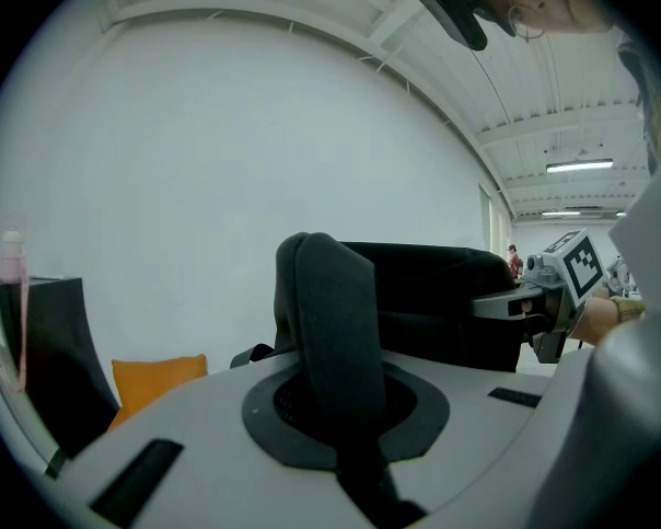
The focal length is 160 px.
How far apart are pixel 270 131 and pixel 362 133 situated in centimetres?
52.6

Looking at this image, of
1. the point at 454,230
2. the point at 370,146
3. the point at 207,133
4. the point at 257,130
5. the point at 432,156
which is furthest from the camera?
the point at 454,230

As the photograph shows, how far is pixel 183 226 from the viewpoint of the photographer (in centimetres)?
45.7

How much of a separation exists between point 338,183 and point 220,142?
0.531m

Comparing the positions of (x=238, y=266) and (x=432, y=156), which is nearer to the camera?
(x=238, y=266)

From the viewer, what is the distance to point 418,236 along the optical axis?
1031mm

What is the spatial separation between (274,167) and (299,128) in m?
0.249

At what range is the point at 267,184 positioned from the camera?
58.9 cm

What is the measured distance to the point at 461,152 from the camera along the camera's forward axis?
1.544 meters

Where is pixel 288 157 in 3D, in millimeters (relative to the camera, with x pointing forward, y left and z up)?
(620, 180, 453)

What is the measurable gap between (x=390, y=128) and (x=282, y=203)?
947 mm

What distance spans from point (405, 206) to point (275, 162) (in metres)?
0.788

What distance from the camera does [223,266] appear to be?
0.529 metres

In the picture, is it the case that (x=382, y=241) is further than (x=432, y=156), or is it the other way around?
(x=432, y=156)

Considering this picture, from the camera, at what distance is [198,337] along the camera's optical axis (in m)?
0.483

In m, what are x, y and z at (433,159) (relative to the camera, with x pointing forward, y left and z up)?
(1.166, -0.901, 0.930)

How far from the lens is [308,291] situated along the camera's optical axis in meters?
0.075

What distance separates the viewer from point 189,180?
452mm

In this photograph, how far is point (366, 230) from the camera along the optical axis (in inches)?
32.14

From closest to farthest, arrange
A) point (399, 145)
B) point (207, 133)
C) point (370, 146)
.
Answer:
point (207, 133), point (370, 146), point (399, 145)

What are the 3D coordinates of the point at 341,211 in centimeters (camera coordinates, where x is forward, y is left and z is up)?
(74.8, -5.3, 24.5)

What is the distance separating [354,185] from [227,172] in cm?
56.6

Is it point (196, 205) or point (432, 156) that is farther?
point (432, 156)
